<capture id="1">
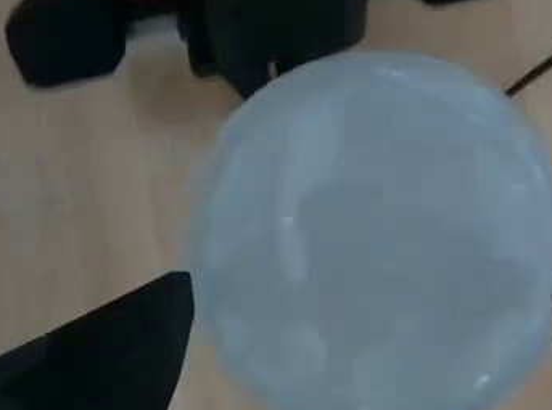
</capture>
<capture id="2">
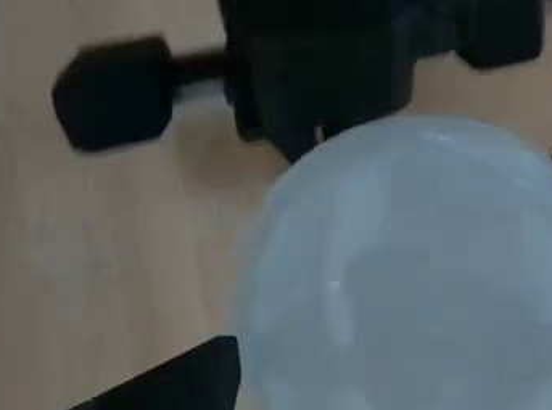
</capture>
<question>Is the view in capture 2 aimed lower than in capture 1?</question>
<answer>no</answer>
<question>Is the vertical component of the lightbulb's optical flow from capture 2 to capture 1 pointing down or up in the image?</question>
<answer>up</answer>
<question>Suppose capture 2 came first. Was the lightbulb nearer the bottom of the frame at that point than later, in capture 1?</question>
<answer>yes</answer>
